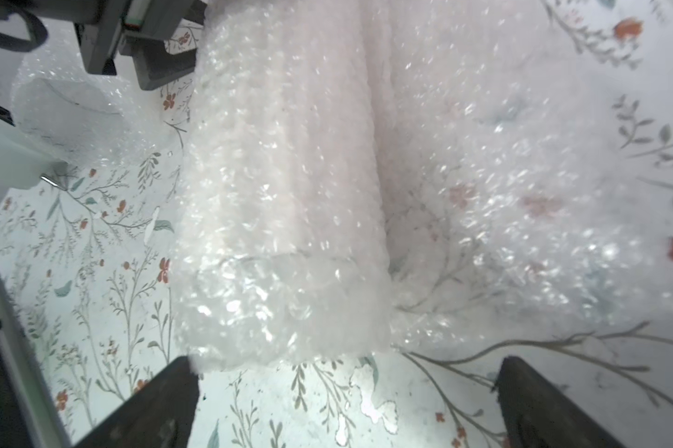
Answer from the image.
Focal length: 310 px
end effector advance needed to reach the bubble-wrap roll @ [283, 281] (mm): 19
required lateral move for the bubble-wrap roll @ [283, 281]: left
Vertical gripper aim correction toward the bubble-wrap roll @ [283, 281] (wrist cam): up
